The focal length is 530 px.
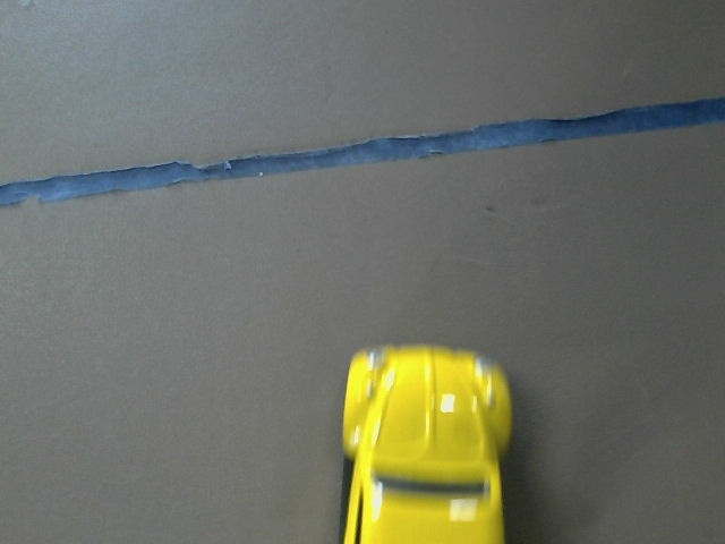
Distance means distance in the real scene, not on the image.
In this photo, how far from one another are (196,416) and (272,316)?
4.0 cm

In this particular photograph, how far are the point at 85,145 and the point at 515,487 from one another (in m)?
0.190

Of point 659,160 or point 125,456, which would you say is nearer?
point 125,456

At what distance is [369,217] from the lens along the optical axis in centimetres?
18.6

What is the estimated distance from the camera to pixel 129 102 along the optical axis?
0.646 feet

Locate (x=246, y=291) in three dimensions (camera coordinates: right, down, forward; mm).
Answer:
(-40, 6, 180)

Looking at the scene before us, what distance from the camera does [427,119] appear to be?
0.195 metres

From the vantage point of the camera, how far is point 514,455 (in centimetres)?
16.5

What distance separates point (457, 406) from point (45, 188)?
0.530ft

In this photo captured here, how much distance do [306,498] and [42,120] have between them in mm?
166

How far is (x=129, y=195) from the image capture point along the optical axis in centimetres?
18.9

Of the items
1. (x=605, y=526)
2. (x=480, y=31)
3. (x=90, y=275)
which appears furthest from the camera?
(x=480, y=31)

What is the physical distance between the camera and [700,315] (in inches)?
6.95

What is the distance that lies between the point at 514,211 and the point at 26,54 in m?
0.194

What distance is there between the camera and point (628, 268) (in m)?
0.181

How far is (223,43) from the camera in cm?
20.3

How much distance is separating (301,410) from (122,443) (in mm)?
58

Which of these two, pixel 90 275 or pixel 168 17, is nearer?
pixel 90 275

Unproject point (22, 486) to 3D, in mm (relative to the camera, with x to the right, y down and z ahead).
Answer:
(-108, 67, 166)

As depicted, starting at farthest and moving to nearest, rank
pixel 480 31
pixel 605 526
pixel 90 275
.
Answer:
pixel 480 31
pixel 90 275
pixel 605 526

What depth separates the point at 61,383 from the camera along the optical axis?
17.3 cm

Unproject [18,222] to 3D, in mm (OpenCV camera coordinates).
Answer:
(-122, -19, 186)

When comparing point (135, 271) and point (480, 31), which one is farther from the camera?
point (480, 31)
